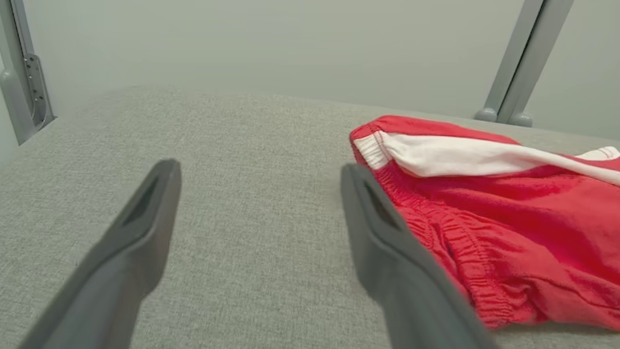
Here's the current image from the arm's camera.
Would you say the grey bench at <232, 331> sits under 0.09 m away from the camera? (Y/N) N
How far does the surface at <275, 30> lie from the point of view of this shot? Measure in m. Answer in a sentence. The z-distance from the camera to the surface at <275, 30> is 0.779 m.
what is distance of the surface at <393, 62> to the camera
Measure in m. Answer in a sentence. Looking through the camera, the surface at <393, 62> is about 0.803 m away.
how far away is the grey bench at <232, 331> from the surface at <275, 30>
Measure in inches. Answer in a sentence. The straight-line distance between the surface at <275, 30> and the grey bench at <232, 331> is 26.5 in.
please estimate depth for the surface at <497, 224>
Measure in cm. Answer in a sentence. The depth of the surface at <497, 224> is 26.0 cm.
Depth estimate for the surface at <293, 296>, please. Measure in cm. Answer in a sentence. Seen from the camera, the surface at <293, 296> lies at a depth of 23.7 cm.
